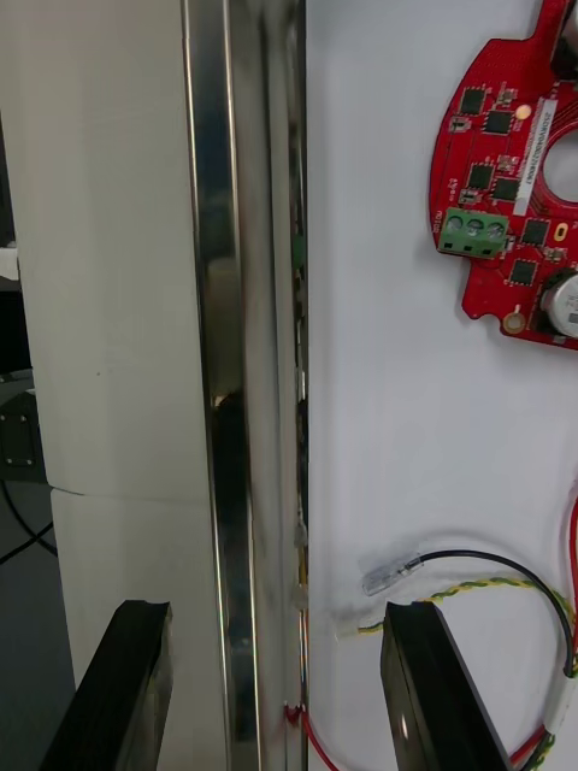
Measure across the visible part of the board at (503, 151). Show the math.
Real size: about 7.4 cm
Edge pixels: (503, 40), (503, 333)
Apparent size = 333 - 40 = 293 px
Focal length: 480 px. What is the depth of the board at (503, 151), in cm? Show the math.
Depth = focal length * real size / apparent size = 480 * 7.4 / 293 = 12.1 cm
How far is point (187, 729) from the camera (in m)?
0.193
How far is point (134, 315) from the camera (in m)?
0.155
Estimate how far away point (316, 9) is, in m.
0.126
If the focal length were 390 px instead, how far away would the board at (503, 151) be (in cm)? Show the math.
Depth = focal length * real size / apparent size = 390 * 7.4 / 293 = 9.8 cm
